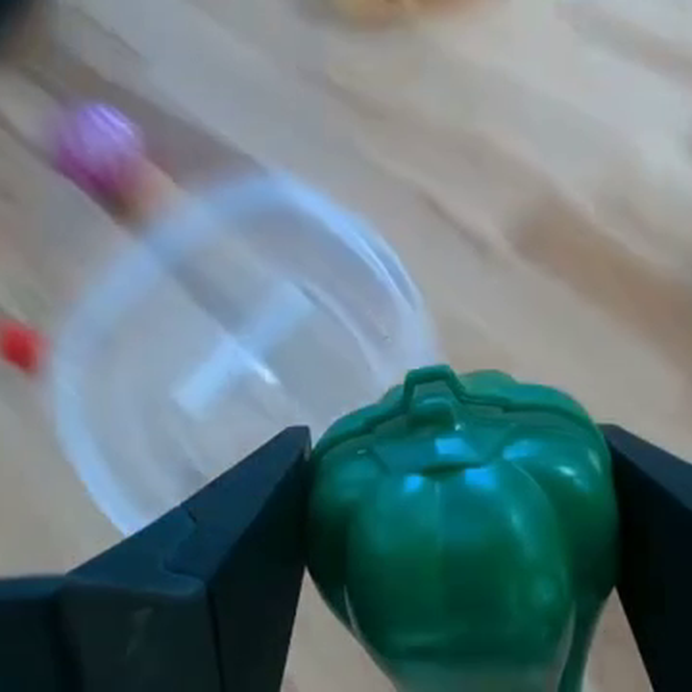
Which way would a fan aimed from the green pepper at x=462, y=516 at the small dark red round fruit at x=14, y=337 push the air, right or left as seen by the camera?
Answer:
Left
To avoid crossing, the arm entering from the image's right edge should take which object, the green pepper at x=462, y=516 or the small dark red round fruit at x=14, y=337?
Answer:
The green pepper
Suppose a depth sensor read the small dark red round fruit at x=14, y=337 as exactly as far away as the green pepper at x=462, y=516, and the reading for the green pepper at x=462, y=516 was accurate. Was the reading for the small dark red round fruit at x=14, y=337 too high or too low?
Answer:
Too low
Suppose the image is rotated 180 degrees. Which of the green pepper at x=462, y=516 or the small dark red round fruit at x=14, y=337 would end up nearer the bottom edge?
Answer:
The small dark red round fruit
If a radar at the camera scanned the scene, which of the green pepper at x=462, y=516 or the small dark red round fruit at x=14, y=337 would give the shorter echo delay?
Answer:
The green pepper
